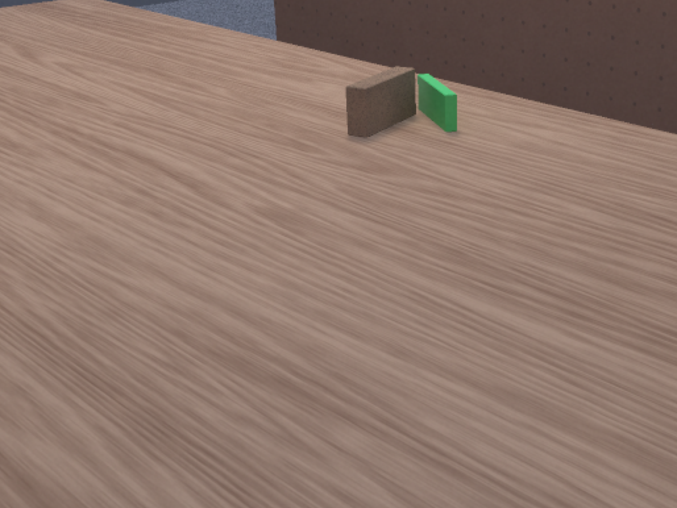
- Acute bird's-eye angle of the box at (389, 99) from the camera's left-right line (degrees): 57 degrees
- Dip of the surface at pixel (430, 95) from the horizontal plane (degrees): 89 degrees
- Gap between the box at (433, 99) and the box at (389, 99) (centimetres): 0.7 centimetres
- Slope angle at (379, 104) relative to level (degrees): 90 degrees
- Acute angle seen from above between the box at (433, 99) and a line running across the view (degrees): 77 degrees
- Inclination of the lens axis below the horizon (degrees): 21 degrees
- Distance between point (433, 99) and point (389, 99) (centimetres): 4.2 centimetres
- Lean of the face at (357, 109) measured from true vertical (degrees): 0 degrees
